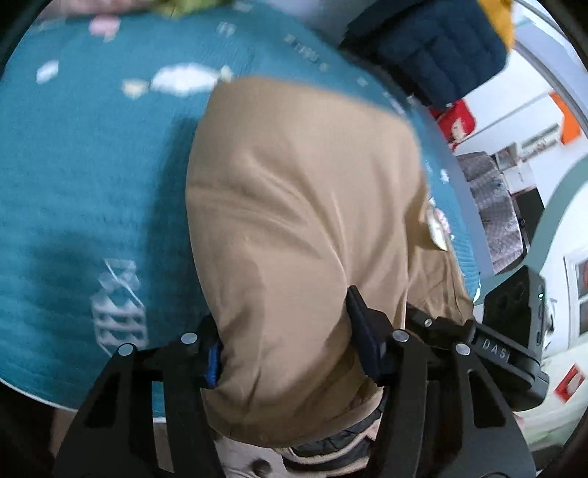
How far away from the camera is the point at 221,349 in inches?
3.07

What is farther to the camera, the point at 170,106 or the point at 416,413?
the point at 170,106

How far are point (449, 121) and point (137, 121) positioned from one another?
179.8 centimetres

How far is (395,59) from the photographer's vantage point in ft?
2.045

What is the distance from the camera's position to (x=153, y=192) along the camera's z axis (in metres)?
0.170

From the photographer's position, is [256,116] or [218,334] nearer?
[218,334]

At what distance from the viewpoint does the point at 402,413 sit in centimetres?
4.1

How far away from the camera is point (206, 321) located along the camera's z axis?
0.294 ft

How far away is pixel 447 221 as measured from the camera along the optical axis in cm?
66.4

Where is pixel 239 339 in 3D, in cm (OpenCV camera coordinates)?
(-2.0, 3.8, 7.8)

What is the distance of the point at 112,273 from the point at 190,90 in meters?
0.245

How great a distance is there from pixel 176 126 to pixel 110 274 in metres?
0.167

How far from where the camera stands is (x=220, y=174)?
106mm

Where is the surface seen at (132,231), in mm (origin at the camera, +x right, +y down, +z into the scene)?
(-129, -7, 149)

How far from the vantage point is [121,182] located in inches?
6.04

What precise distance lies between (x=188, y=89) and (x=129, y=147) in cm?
13.0

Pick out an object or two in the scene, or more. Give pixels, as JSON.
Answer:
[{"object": "tan garment", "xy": [301, 228]}, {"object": "teal bedspread", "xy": [81, 176]}, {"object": "dark blue quilted cushion", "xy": [434, 51]}]

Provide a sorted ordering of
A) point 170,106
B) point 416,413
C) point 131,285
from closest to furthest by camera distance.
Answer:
1. point 416,413
2. point 131,285
3. point 170,106
